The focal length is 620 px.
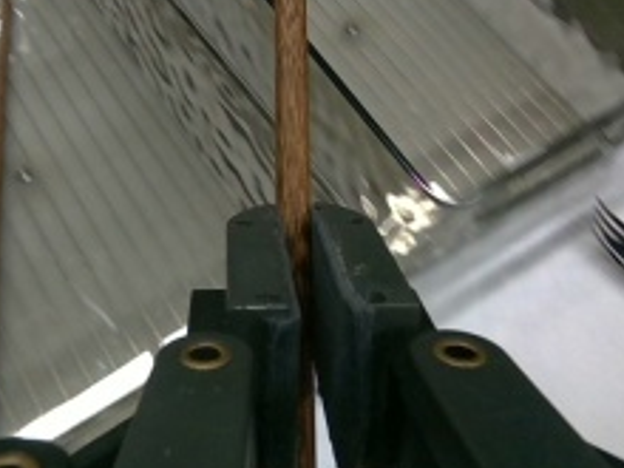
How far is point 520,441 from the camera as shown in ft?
0.192

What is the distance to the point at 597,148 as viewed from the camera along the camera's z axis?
29.0 cm

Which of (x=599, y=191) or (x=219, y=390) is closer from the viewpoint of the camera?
(x=219, y=390)

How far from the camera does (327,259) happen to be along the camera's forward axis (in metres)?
0.090

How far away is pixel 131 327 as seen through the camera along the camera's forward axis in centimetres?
24.1

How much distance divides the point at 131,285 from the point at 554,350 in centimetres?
17.6

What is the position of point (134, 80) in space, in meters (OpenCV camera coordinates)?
(-0.089, -0.077, 0.296)

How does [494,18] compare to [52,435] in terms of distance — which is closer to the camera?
[52,435]

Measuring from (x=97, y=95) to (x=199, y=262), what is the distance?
0.103m

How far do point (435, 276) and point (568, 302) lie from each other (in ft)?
0.190

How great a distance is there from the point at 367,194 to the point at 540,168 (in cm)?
5.9

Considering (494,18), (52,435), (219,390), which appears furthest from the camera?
(494,18)

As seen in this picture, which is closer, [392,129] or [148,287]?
[148,287]

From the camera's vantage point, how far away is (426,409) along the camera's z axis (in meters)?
0.066

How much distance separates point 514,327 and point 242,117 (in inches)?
5.67

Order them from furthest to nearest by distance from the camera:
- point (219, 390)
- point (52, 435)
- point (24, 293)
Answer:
1. point (24, 293)
2. point (52, 435)
3. point (219, 390)

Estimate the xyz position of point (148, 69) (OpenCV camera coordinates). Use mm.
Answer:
(-79, -80, 289)

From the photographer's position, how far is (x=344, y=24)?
0.335m

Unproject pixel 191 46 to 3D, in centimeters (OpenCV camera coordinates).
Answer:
(-4.6, -7.2, 23.0)

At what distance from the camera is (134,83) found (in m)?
0.296

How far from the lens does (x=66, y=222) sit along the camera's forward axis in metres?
0.257

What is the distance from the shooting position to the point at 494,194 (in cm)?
21.7

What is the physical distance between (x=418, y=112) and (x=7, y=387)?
0.226 metres
